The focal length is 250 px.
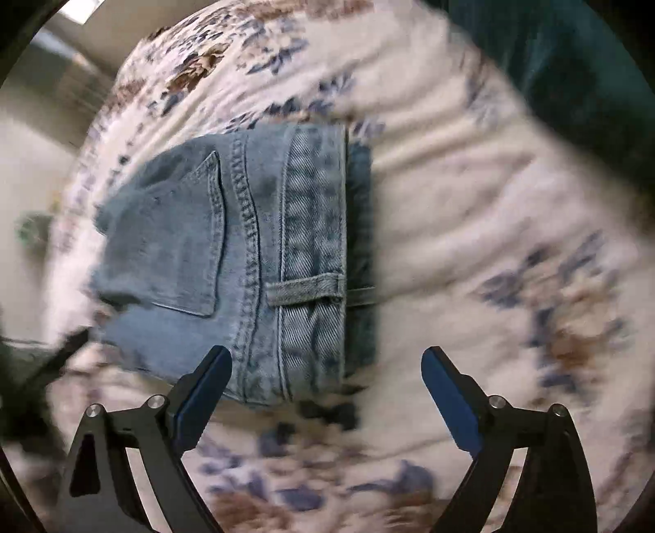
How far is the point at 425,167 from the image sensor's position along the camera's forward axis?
0.186 meters

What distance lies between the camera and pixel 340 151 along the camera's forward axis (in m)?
0.155

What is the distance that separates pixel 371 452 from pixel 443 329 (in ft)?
0.371

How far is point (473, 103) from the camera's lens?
18.3 centimetres

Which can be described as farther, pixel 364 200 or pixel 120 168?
pixel 120 168

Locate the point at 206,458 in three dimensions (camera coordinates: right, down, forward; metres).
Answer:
(-0.119, 0.181, 0.184)

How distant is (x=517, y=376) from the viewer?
0.153 meters

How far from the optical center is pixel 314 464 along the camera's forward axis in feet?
0.560

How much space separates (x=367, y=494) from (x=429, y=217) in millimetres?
243

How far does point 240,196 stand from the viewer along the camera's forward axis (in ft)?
0.526

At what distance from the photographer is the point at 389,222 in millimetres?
186

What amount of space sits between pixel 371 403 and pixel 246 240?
5.77 inches

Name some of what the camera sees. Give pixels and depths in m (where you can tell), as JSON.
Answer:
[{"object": "pale wall", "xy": [37, 163]}, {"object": "shorts", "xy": [254, 254], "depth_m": 0.156}]

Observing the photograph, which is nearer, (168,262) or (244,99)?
(168,262)

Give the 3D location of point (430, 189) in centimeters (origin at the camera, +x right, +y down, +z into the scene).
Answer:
(8.4, -7.1, 18.3)

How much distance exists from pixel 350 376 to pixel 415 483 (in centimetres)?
12.3

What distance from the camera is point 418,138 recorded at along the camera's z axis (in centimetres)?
18.9

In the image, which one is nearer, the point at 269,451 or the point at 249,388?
the point at 249,388
